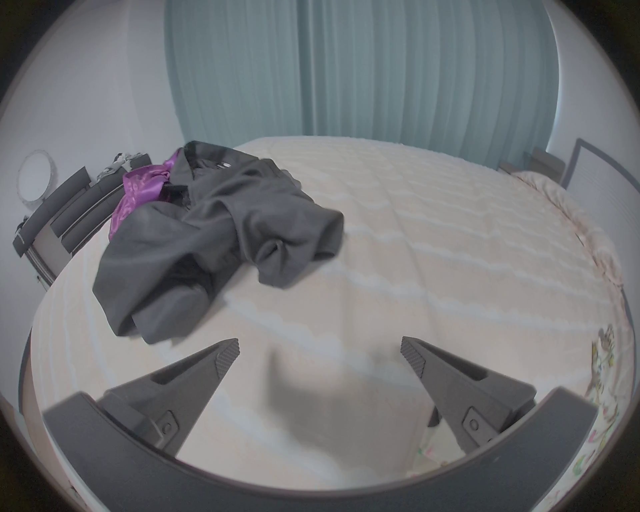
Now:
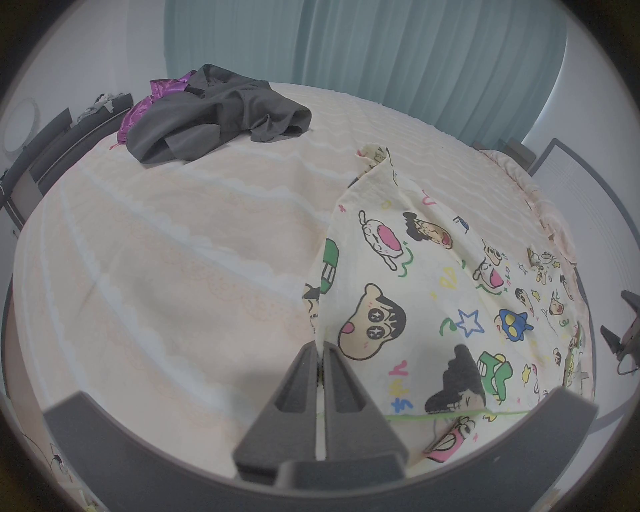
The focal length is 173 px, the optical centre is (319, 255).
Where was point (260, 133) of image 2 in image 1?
[272, 273]
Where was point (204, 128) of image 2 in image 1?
[180, 296]
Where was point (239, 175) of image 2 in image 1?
[253, 397]
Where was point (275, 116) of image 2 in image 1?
[290, 240]
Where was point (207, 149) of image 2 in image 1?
[196, 322]
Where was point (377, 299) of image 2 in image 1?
out of view
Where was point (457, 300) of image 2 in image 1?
out of view
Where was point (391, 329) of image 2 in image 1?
out of view
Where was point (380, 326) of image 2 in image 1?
out of view
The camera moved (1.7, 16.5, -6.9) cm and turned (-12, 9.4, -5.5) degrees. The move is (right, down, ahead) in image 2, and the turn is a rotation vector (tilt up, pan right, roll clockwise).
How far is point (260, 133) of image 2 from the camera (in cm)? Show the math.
Same point in image 1: (272, 273)
Lens distortion: too large to triangulate
Estimated depth ≈ 22.1 cm
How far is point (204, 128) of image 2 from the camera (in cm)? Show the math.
Same point in image 1: (180, 296)
Lens distortion: too large to triangulate
Estimated depth ≈ 16.8 cm
